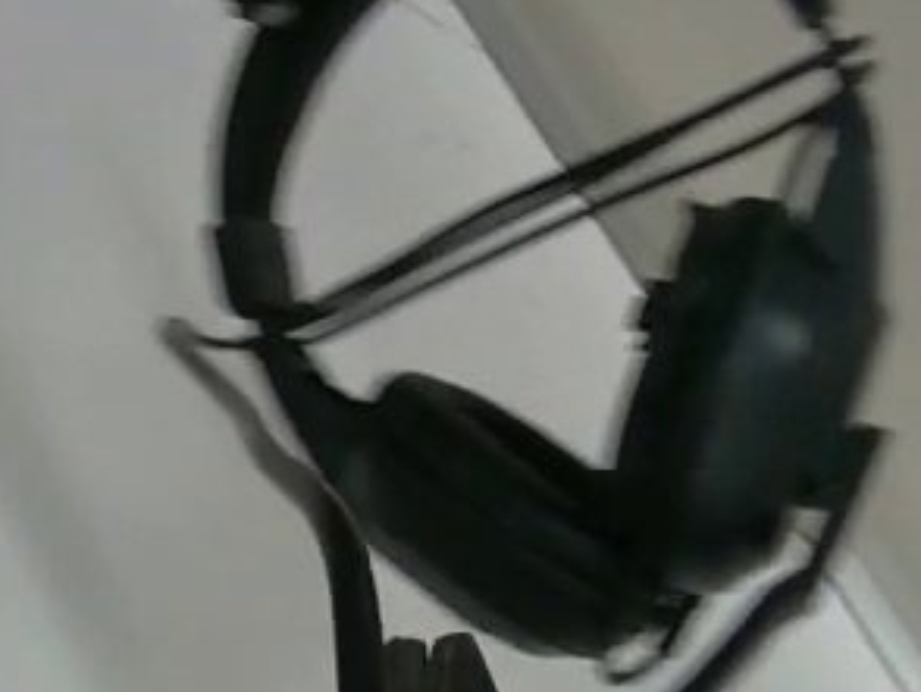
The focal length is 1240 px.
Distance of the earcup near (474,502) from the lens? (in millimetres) 293
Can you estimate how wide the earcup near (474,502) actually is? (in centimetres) 4.7
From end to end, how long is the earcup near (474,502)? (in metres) 0.081
